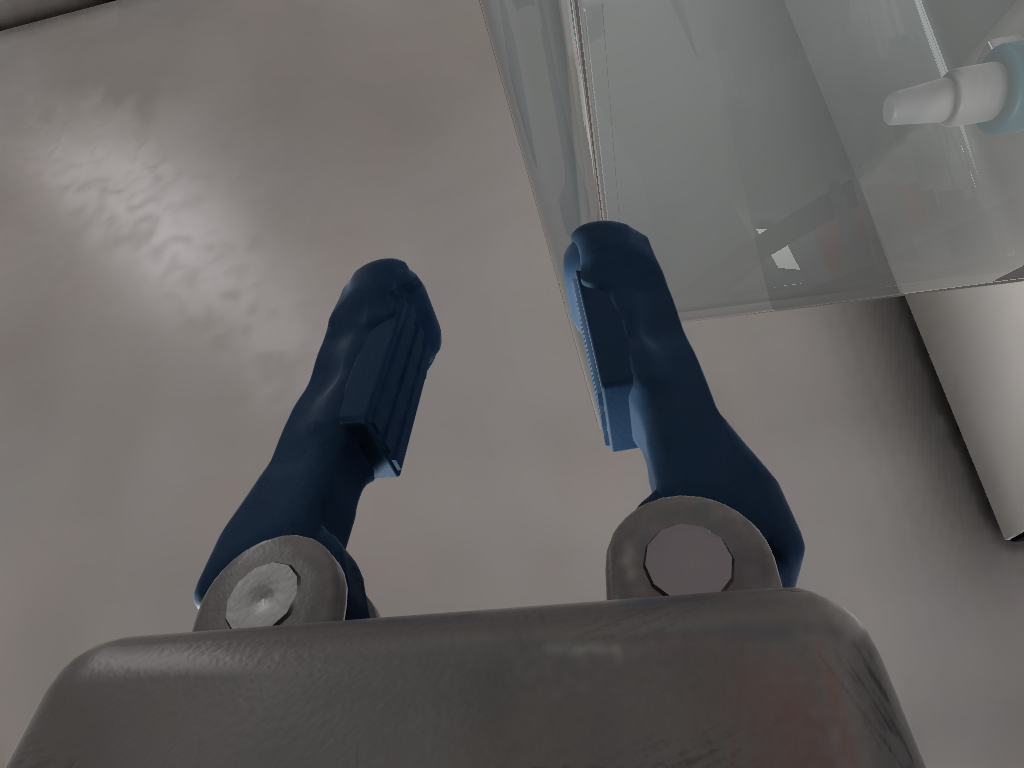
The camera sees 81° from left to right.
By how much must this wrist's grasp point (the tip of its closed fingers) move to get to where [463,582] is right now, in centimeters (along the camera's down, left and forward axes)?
(12.3, 2.3, 19.3)

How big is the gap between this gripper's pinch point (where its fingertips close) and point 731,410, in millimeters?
243

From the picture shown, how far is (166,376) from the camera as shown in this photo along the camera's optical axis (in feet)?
1.42

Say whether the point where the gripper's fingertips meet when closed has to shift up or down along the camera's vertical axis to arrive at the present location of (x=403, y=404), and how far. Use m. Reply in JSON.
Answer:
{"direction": "down", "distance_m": 0.023}

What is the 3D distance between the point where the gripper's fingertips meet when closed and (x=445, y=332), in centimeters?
28.0

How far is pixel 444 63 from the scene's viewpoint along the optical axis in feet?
1.82

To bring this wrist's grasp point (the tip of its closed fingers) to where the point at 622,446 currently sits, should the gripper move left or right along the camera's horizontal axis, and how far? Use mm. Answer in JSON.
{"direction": "right", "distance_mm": 20}

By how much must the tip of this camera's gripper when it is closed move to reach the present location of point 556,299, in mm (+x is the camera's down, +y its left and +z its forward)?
(-36, -32, 270)

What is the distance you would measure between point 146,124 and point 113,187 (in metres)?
0.09

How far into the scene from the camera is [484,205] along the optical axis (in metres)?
0.45

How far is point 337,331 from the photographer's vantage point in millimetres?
110

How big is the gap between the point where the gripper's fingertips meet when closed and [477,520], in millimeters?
229

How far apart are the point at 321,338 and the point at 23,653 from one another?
25.3 cm

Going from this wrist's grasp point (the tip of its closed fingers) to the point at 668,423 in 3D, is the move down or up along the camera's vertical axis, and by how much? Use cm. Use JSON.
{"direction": "down", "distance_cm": 2.4}

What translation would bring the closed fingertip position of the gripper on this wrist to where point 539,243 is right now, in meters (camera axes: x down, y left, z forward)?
(-0.080, -0.022, 0.298)

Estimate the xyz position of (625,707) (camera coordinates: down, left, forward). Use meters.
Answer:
(0.023, -0.008, 0.042)

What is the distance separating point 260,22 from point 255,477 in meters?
0.56

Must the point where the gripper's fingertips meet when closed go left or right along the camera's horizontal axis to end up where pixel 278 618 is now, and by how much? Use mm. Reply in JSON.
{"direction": "left", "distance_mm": 25}

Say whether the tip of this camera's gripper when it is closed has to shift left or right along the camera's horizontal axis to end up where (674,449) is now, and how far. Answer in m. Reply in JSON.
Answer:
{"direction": "right", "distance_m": 0.024}

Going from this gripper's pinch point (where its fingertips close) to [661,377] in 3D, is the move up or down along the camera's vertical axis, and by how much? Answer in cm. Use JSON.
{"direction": "down", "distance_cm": 1.8}
